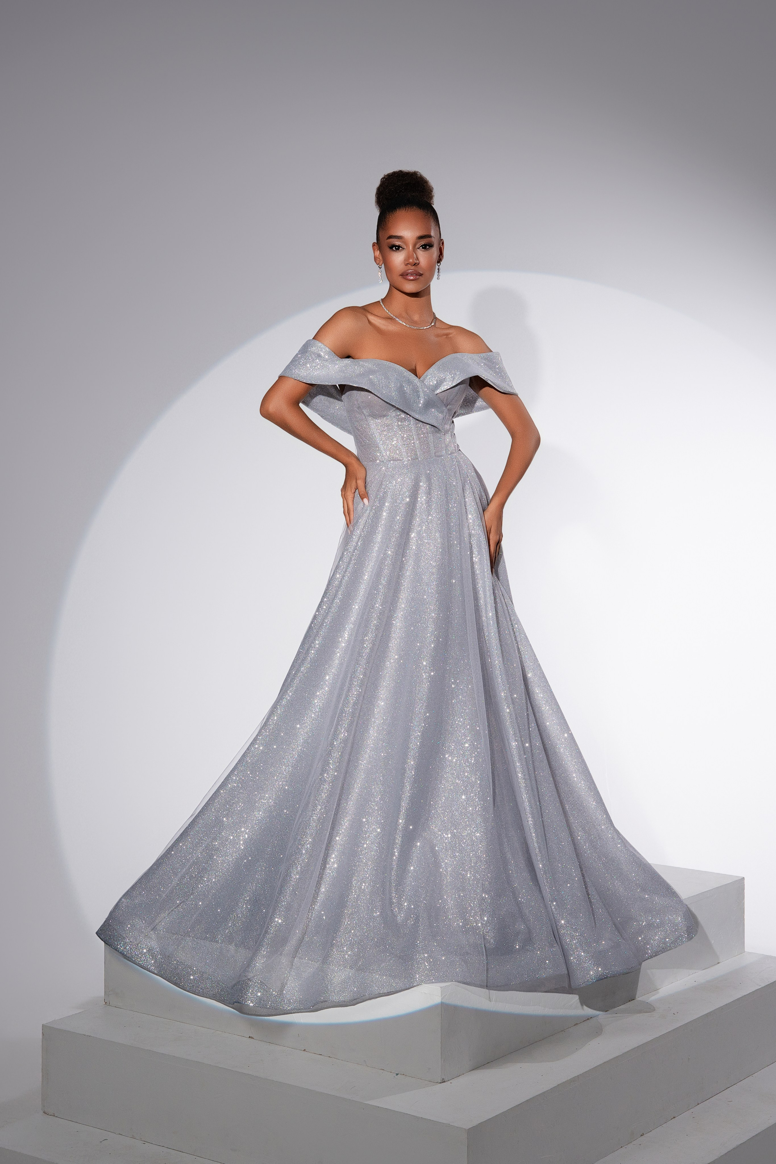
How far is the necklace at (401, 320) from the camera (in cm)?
397.0
